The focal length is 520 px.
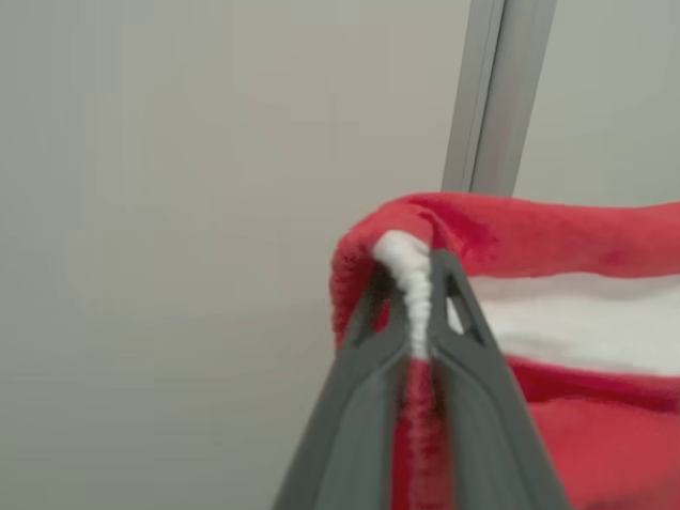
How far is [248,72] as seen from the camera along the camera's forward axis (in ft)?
0.931

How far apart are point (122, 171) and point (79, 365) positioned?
0.456 feet

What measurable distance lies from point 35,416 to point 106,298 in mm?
99

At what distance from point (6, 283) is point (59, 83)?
127mm

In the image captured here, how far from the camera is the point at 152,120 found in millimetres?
280

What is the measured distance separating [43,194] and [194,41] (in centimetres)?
11.5

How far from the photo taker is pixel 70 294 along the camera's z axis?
1.098 feet

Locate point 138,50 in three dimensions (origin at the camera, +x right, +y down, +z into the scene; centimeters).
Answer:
(-9.4, -9.7, 25.8)

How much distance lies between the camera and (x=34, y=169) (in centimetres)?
28.7

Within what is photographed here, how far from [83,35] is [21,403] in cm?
23.9

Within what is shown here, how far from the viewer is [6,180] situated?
291mm

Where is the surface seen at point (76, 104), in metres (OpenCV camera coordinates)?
(-0.125, -0.072, 0.267)

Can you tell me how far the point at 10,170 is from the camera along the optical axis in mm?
287

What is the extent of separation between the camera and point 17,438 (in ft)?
1.237

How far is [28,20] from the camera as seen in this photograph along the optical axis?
0.812ft

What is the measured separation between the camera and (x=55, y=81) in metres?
0.260

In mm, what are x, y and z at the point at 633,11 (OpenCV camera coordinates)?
(203, -171, 328)
